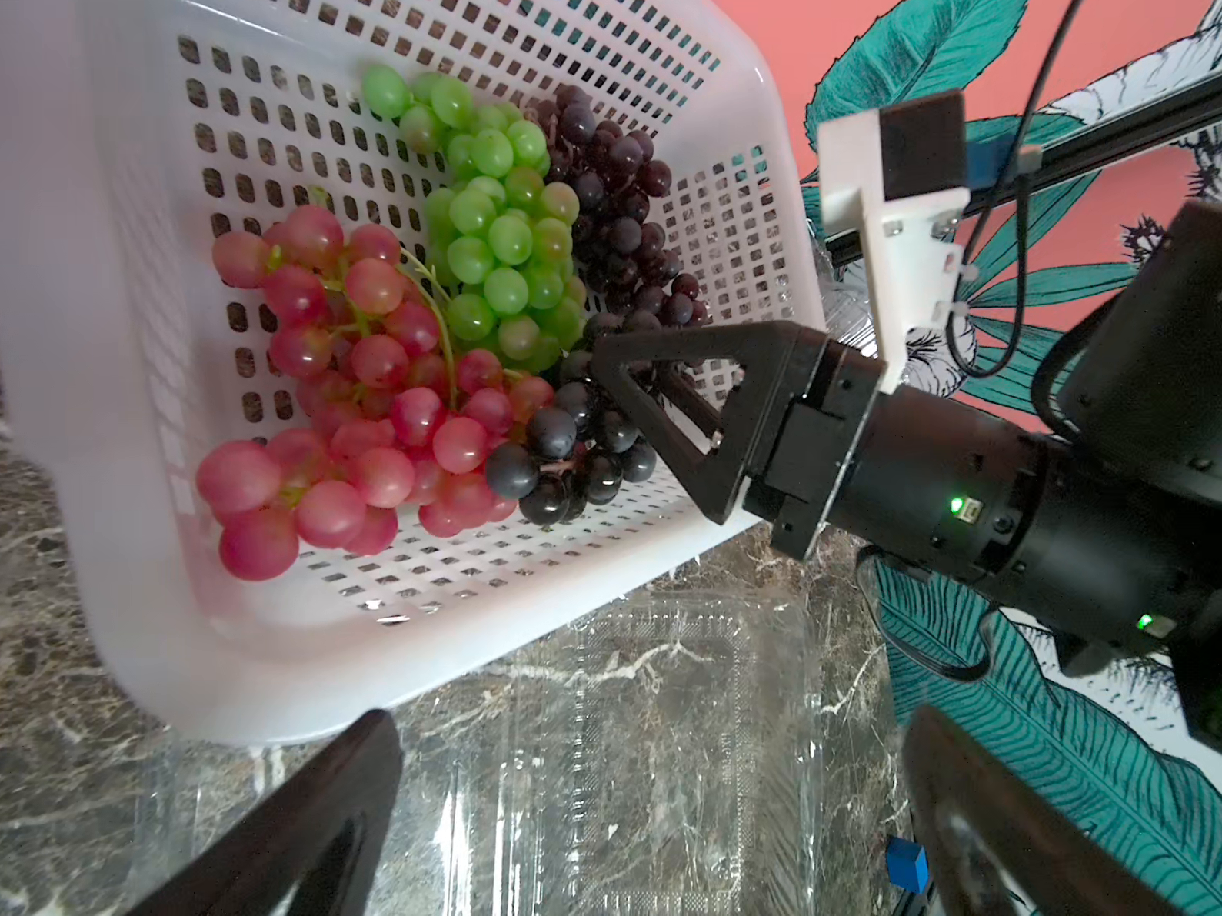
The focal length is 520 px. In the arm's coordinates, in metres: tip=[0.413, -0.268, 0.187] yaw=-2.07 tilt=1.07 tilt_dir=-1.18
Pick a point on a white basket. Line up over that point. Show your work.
White basket: pixel (64, 314)
Going straight down, the gripper lands at: (326, 665)
Offset right in the picture ≈ -0.085 m
Offset up in the picture ≈ 0.068 m
Picture right, in the arm's axes = (cos(yaw), sin(yaw)) = (cos(-2.07), sin(-2.07)) = (-0.479, -0.878)
Picture up, in the arm's axes = (-sin(yaw), cos(yaw)) = (0.878, -0.479)
Move = offset right × picture right + offset up × picture up = -0.085 × (-0.479, -0.878) + 0.068 × (0.878, -0.479) = (0.100, 0.042) m
Target = tip + move = (0.413, -0.268) + (0.100, 0.042) = (0.513, -0.226) m
Length of the move = √(0.100² + 0.042²) = 0.108 m
Lined up already (within 0.02 m)? 0.108 ≥ 0.02, so no
